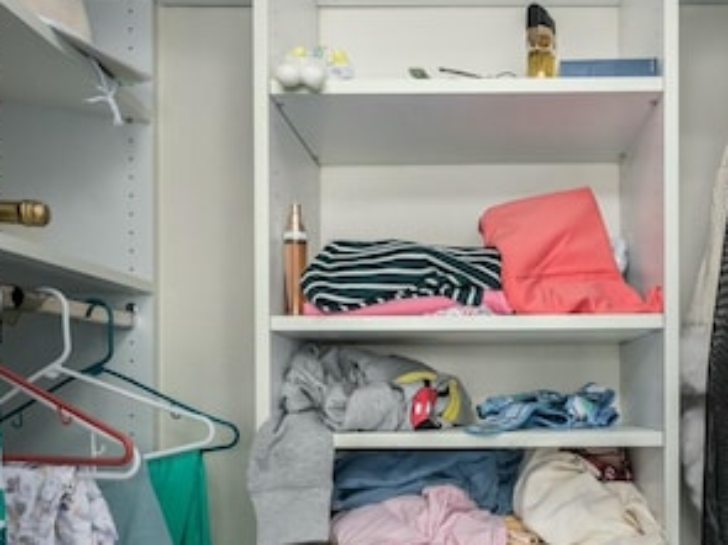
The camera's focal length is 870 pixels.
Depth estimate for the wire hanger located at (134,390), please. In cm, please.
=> 128
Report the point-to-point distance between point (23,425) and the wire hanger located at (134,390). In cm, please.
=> 16
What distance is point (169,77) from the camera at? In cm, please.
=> 136
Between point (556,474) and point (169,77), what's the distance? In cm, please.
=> 87
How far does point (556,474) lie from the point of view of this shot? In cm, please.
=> 114
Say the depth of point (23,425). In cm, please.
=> 127
